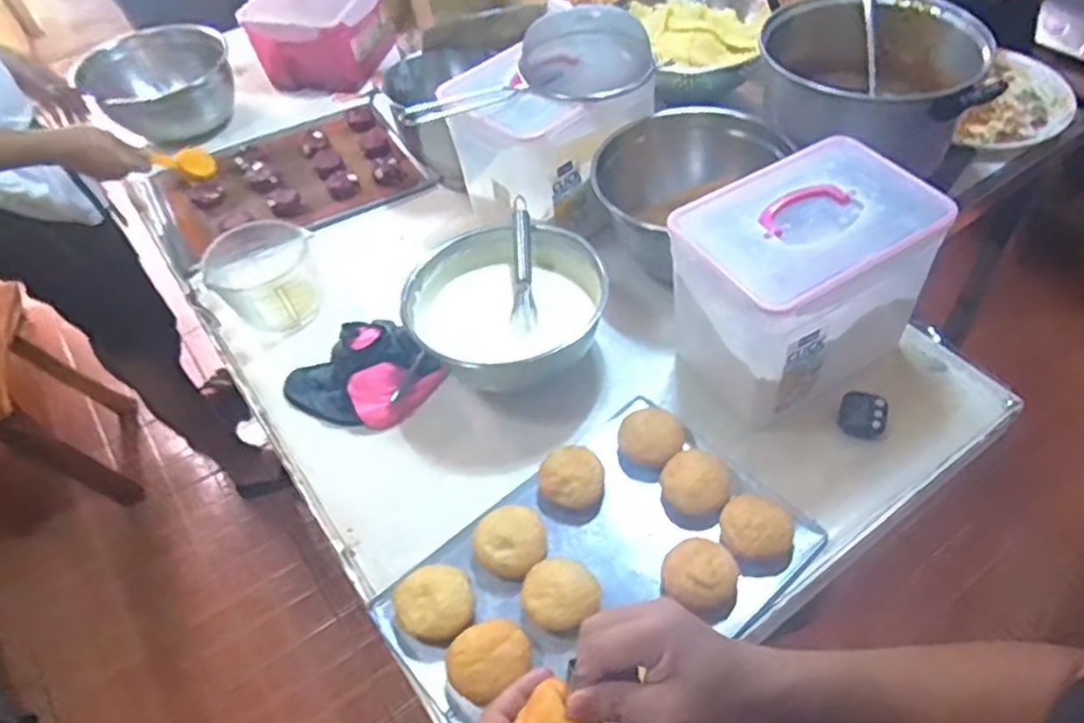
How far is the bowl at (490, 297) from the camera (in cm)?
98.6
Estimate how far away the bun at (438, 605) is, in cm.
77.1
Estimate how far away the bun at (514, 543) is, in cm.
80.4
